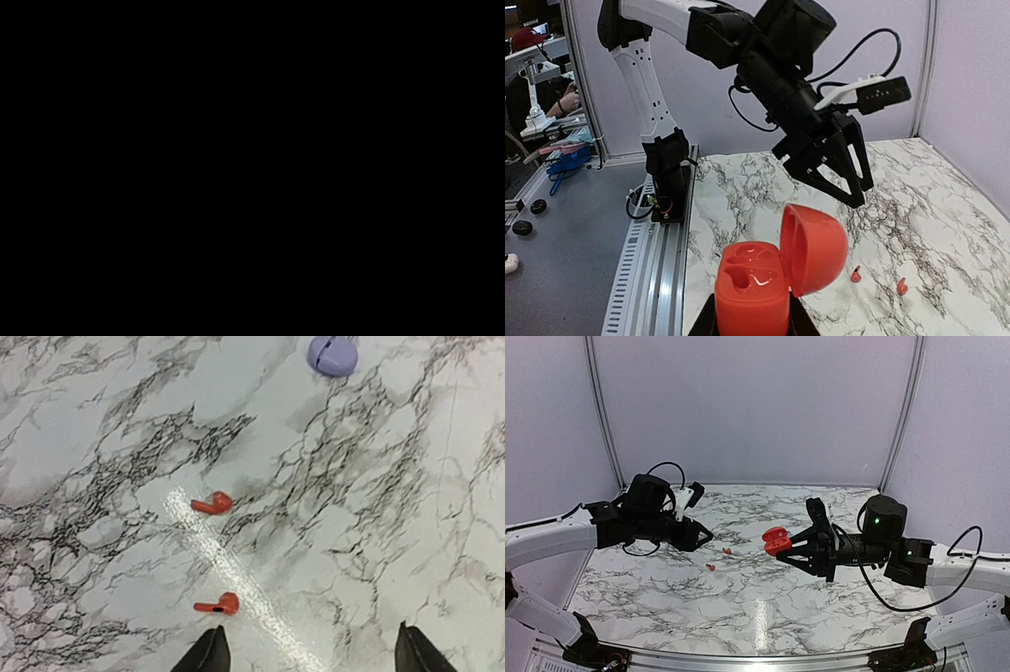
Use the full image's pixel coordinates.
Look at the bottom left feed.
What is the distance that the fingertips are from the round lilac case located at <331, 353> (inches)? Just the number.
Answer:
12.1
